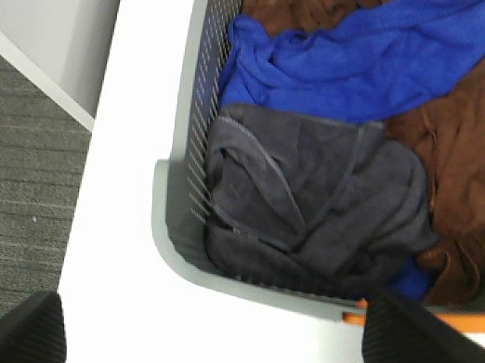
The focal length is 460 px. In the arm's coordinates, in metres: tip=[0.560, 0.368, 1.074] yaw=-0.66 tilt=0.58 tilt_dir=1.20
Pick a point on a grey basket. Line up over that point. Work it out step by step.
Grey basket: pixel (174, 245)
Going straight down, the gripper lands at: (253, 306)
Gap right in the image ≈ -0.048 m
Gap up in the image ≈ 0.035 m
Image right, in the arm's axes = (cos(yaw), sin(yaw)) = (cos(-0.66), sin(-0.66)) = (0.790, -0.613)
Image up, in the arm's axes = (-sin(yaw), cos(yaw)) = (0.613, 0.790)
Move = gap right × image right + gap up × image up = -0.048 × (0.790, -0.613) + 0.035 × (0.613, 0.790) = (-0.016, 0.057) m
Goal = tip + move = (0.560, 0.368) + (-0.016, 0.057) = (0.544, 0.425) m
Length of the move = √((-0.016)² + 0.057²) = 0.059 m
Lined up already (within 0.02 m)? 0.059 ≥ 0.02, so no
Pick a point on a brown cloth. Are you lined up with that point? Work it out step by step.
Brown cloth: pixel (466, 158)
Going straight down, the gripper lands at: (253, 306)
Gap right in the image ≈ 0.164 m
Gap up in the image ≈ 0.118 m
Image right, in the arm's axes = (cos(yaw), sin(yaw)) = (cos(-0.66), sin(-0.66)) = (0.790, -0.613)
Image up, in the arm's axes = (-sin(yaw), cos(yaw)) = (0.613, 0.790)
Move = gap right × image right + gap up × image up = 0.164 × (0.790, -0.613) + 0.118 × (0.613, 0.790) = (0.202, -0.007) m
Goal = tip + move = (0.560, 0.368) + (0.202, -0.007) = (0.762, 0.361) m
Length of the move = √(0.202² + (-0.007)²) = 0.202 m
Lined up (within 0.02 m)? 0.202 ≥ 0.02, so no
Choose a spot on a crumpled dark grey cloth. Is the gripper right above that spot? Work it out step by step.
Crumpled dark grey cloth: pixel (318, 205)
Going straight down, the gripper lands at: (253, 306)
Gap right in the image ≈ 0.048 m
Gap up in the image ≈ 0.084 m
Image right, in the arm's axes = (cos(yaw), sin(yaw)) = (cos(-0.66), sin(-0.66)) = (0.790, -0.613)
Image up, in the arm's axes = (-sin(yaw), cos(yaw)) = (0.613, 0.790)
Move = gap right × image right + gap up × image up = 0.048 × (0.790, -0.613) + 0.084 × (0.613, 0.790) = (0.089, 0.037) m
Goal = tip + move = (0.560, 0.368) + (0.089, 0.037) = (0.649, 0.405) m
Length of the move = √(0.089² + 0.037²) = 0.096 m
Lined up (within 0.02 m)? 0.096 ≥ 0.02, so no
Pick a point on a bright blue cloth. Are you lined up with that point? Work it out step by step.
Bright blue cloth: pixel (355, 65)
Going straight down, the gripper lands at: (253, 306)
Gap right in the image ≈ 0.086 m
Gap up in the image ≈ 0.221 m
Image right, in the arm's axes = (cos(yaw), sin(yaw)) = (cos(-0.66), sin(-0.66)) = (0.790, -0.613)
Image up, in the arm's axes = (-sin(yaw), cos(yaw)) = (0.613, 0.790)
Move = gap right × image right + gap up × image up = 0.086 × (0.790, -0.613) + 0.221 × (0.613, 0.790) = (0.203, 0.122) m
Goal = tip + move = (0.560, 0.368) + (0.203, 0.122) = (0.763, 0.490) m
Length of the move = √(0.203² + 0.122²) = 0.237 m
Lined up (within 0.02 m)? 0.237 ≥ 0.02, so no
